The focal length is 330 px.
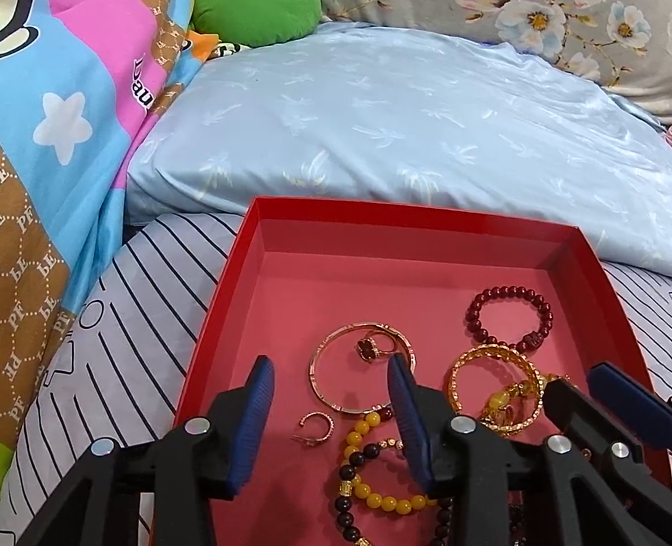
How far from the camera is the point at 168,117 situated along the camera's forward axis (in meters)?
0.331

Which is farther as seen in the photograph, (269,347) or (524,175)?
(524,175)

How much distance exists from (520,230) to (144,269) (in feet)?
0.928

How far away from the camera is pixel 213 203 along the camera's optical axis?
272 millimetres

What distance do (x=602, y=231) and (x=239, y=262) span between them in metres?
0.309

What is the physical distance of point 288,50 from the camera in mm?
569

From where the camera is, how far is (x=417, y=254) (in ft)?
0.769

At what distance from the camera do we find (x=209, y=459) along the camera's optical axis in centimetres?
6.6

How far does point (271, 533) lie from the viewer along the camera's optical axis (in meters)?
0.120

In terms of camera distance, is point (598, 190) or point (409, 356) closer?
point (409, 356)

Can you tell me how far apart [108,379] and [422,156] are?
0.299 metres

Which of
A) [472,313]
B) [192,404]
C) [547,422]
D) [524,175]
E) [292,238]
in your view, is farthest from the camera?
[524,175]

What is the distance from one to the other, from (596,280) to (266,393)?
22.4cm

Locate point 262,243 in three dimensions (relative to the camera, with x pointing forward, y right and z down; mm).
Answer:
(230, -52, -21)

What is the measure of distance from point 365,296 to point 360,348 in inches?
1.62

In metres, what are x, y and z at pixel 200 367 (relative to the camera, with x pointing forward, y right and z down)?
(0.135, -0.060, 0.042)

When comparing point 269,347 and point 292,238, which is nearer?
point 269,347

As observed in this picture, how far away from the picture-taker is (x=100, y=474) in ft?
0.169

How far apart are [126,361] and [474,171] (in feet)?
1.012

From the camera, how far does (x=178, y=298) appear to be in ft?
0.703

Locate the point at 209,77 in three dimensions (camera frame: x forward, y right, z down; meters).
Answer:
(0.440, -0.201, -0.315)

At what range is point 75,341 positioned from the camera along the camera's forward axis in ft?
0.602

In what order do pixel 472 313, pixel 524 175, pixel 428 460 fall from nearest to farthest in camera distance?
pixel 428 460 → pixel 472 313 → pixel 524 175
